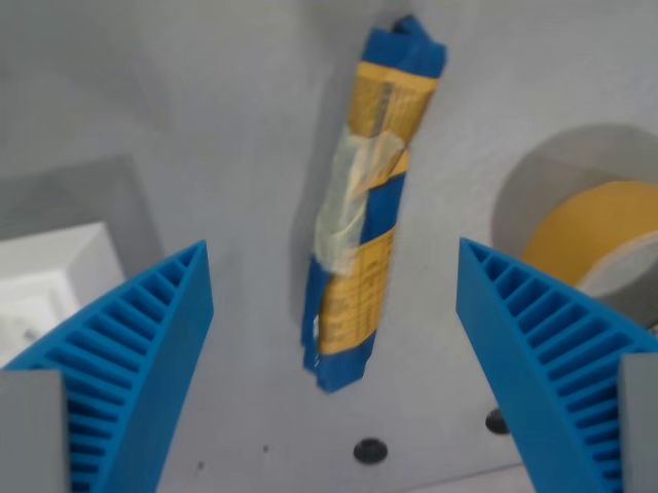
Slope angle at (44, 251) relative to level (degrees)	89 degrees
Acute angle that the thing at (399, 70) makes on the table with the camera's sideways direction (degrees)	81 degrees
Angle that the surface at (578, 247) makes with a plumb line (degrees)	2 degrees
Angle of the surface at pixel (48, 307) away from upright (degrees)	77 degrees
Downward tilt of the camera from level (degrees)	66 degrees
